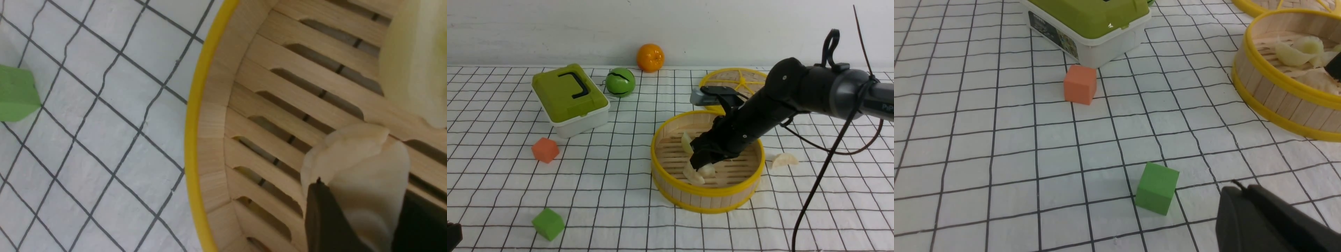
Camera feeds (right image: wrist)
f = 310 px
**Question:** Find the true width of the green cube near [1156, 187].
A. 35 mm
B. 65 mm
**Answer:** A

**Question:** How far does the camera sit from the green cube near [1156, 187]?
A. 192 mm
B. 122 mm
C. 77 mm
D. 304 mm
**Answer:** D

